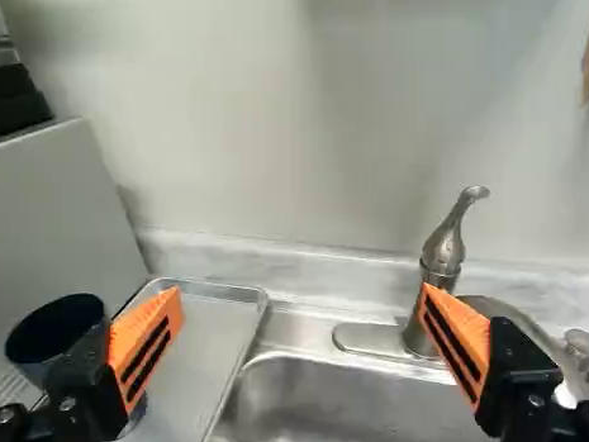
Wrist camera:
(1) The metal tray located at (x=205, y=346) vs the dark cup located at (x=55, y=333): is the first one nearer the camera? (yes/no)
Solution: no
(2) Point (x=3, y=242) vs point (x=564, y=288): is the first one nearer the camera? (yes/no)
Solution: yes
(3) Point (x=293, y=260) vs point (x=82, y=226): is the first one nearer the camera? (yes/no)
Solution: no
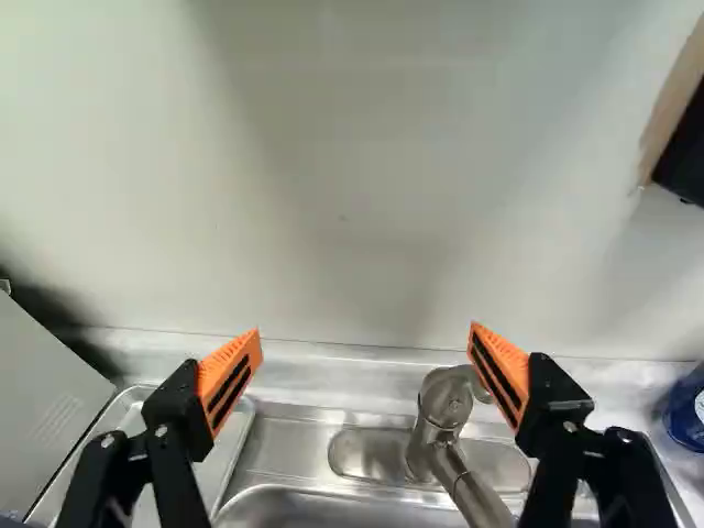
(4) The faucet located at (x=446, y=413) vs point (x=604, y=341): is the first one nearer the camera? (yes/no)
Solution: yes
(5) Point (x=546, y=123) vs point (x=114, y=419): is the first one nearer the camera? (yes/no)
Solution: yes
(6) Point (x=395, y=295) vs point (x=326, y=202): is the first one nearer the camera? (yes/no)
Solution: no
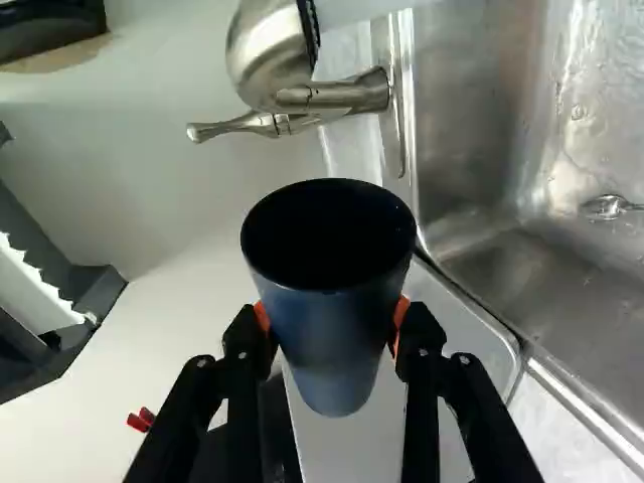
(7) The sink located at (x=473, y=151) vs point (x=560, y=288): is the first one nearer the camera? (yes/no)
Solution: no
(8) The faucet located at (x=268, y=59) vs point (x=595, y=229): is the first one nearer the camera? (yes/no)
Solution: yes
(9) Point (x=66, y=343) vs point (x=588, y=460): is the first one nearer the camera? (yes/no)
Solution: no
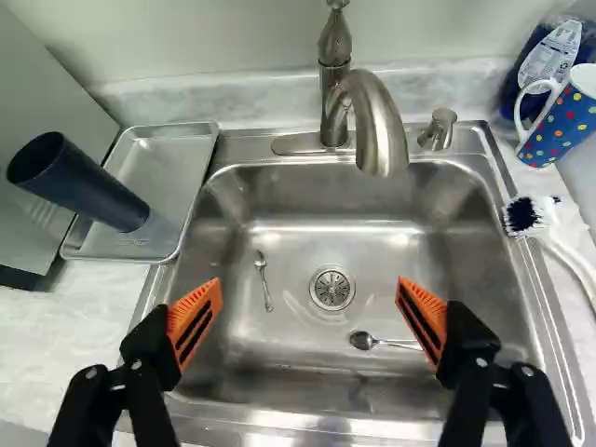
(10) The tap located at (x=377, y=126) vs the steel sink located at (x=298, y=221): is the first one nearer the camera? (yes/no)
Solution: yes
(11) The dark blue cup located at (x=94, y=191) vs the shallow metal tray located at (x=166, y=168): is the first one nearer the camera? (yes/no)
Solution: yes
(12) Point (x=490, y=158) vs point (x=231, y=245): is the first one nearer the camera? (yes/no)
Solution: yes
